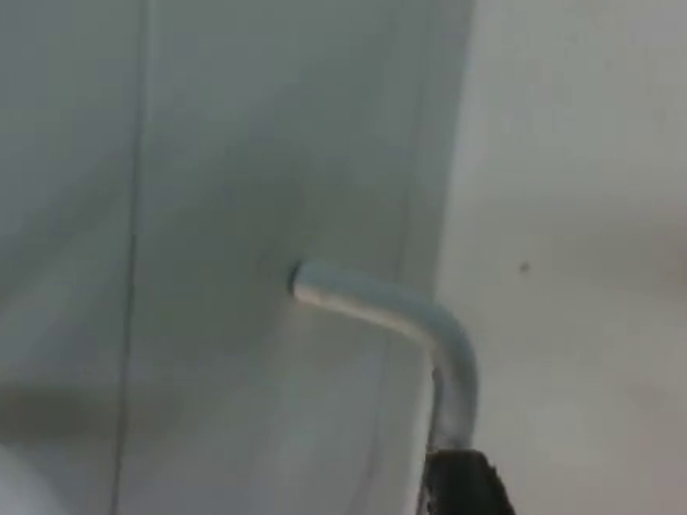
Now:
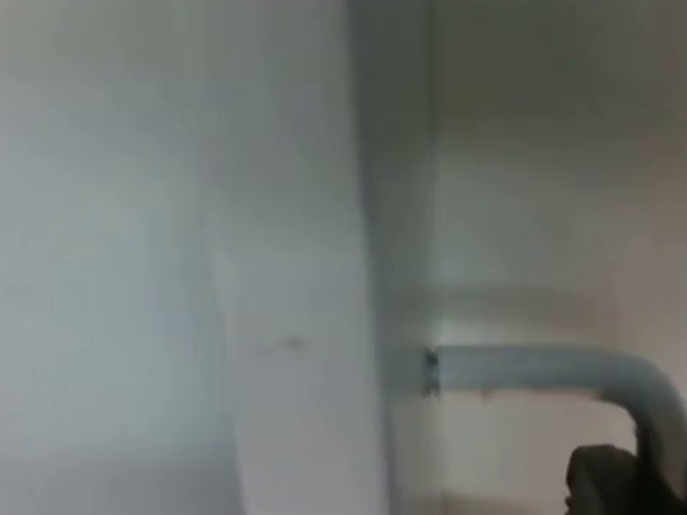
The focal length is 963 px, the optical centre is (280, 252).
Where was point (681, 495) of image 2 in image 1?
on the gripper
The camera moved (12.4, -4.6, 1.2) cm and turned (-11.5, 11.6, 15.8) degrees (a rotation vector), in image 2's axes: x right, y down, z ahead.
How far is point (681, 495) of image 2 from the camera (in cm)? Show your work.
Match in image 1: it moves with the camera, so can't triangulate
Estimated depth ~ 10.9 cm
